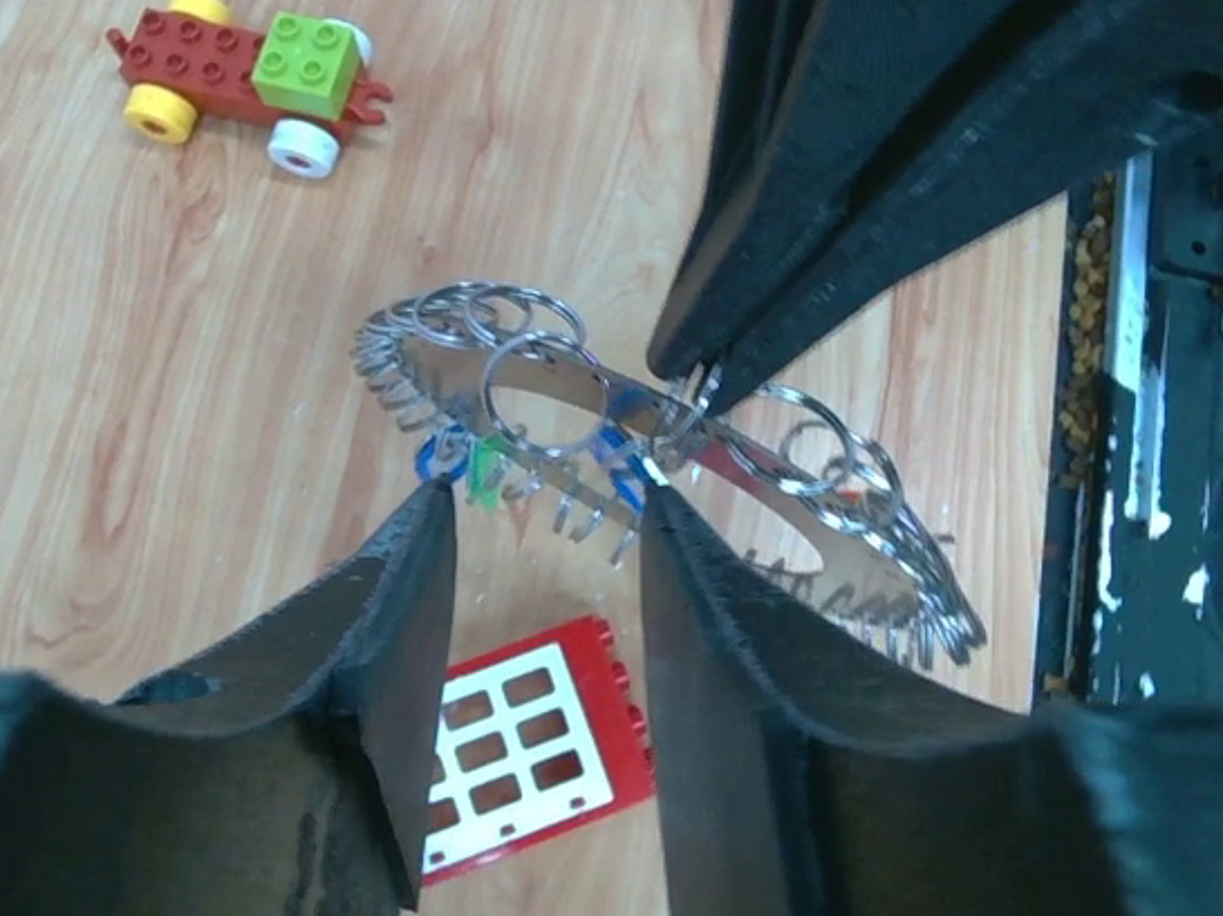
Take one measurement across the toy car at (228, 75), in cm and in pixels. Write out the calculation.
True span ≈ 11.6 cm
Endpoints: (114, 47), (381, 113)
Span in the image = sqrt((381 - 114)^2 + (113 - 47)^2) = 275 px
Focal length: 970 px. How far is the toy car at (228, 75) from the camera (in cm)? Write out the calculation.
Distance = focal length * true span / span in the image = 970 * 11.6 / 275 = 40.9 cm
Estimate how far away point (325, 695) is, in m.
0.073
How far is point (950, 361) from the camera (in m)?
0.393
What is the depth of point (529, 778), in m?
0.321
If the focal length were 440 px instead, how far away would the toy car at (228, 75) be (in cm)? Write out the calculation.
Distance = focal length * true span / span in the image = 440 * 11.6 / 275 = 18.6 cm
